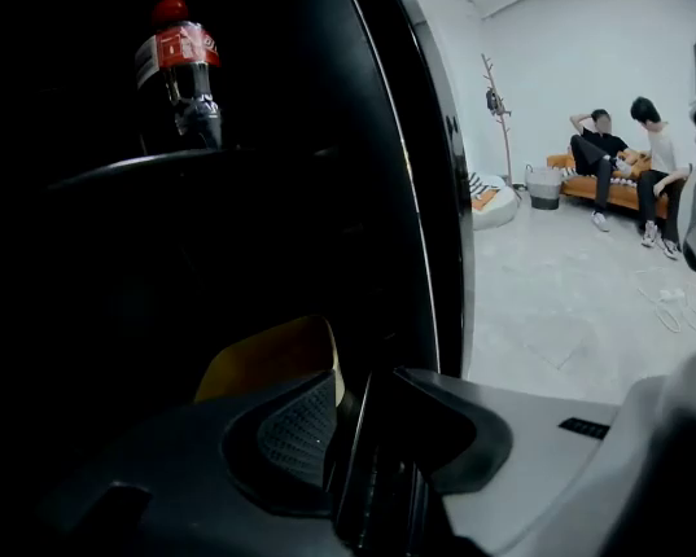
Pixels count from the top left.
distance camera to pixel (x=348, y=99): 11 centimetres
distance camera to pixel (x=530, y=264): 84 centimetres
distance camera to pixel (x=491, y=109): 138 centimetres
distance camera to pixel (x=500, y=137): 154 centimetres
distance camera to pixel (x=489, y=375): 51 centimetres
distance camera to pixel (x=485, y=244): 121 centimetres
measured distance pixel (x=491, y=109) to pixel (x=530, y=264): 195 centimetres
